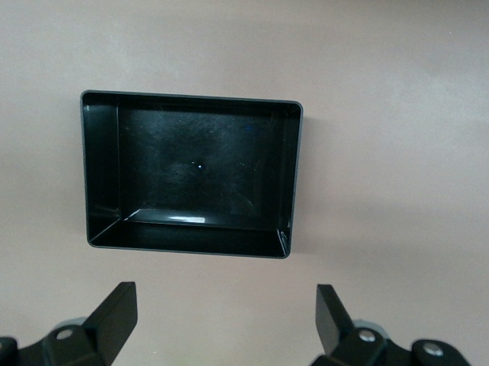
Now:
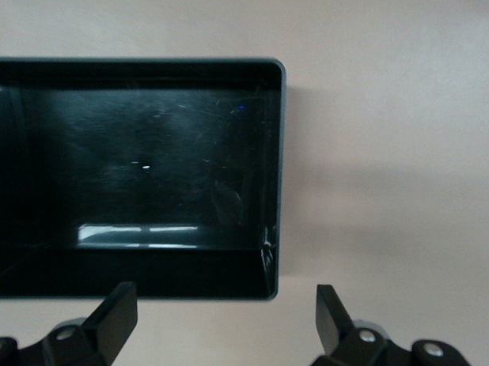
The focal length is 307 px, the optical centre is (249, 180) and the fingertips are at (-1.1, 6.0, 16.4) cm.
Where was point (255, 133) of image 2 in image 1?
[278, 147]
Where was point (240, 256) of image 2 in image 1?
[262, 234]
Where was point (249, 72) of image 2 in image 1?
[279, 107]
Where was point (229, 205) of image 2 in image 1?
[256, 197]
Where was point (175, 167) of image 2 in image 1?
[220, 167]
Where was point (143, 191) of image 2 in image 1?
[196, 183]
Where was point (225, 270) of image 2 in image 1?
[252, 240]
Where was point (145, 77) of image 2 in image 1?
[206, 105]
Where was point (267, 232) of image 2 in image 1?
[282, 221]
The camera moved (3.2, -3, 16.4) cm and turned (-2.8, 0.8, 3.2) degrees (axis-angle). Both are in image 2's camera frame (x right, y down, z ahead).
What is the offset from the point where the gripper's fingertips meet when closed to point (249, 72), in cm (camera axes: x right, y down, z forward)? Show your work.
Same point in image 1: (279, 107)
Lens distortion: small
Without the rotation = (279, 107) rotated by (2.8, -0.8, -3.2) degrees = (270, 90)
Shift in x = 270 − 249 = 21 px
Pixels from centre = 270 − 249 = 21 px
Depth = (focal length × move right − pixels from centre × move ahead) / shift = (307 × 3.2 − 21 × 16.4) / 21 = (982.4 − 344.4) / 21 = 638 / 21 = 30.4 cm
Right of the camera = (x − centre x) × depth / focal length = (249 − 249) × 30.4 / 307 = 0.0 cm
Down from the camera = (y − centre y) × depth / focal length = (72 − 180) × 30.4 / 307 = -10.7 cm
Offset = (right, down, depth) − fingertips = (0.0, -10.7, 30.4) − (-1.1, 6.0, 16.4) = (1.1, -16.7, 14.0) cm
Would closing now pinch that exact spot? no
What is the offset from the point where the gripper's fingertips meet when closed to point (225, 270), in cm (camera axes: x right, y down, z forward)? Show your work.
Same point in image 1: (252, 240)
Lens distortion: small
Without the rotation = (252, 240) rotated by (2.8, -0.8, -3.2) degrees = (251, 224)
Shift in y = 224 − 270 = -46 px
Pixels from centre = 224 − 180 = 44 px
Depth = (focal length × move down − pixels from centre × move ahead) / shift = (307 × (-3) − 44 × 16.4) / (-46) = (-921 − 721.6) / (-46) = -1642.6 / (-46) = 35.7 cm
Right of the camera = (x − centre x) × depth / focal length = (225 − 249) × 35.7 / 307 = -2.8 cm
Down from the camera = (y − centre y) × depth / focal length = (270 − 180) × 35.7 / 307 = 10.5 cm
Offset = (right, down, depth) − fingertips = (-2.8, 10.5, 35.7) − (-1.1, 6.0, 16.4) = (-1.7, 4.5, 19.3) cm
Would closing now pinch that exact spot? no
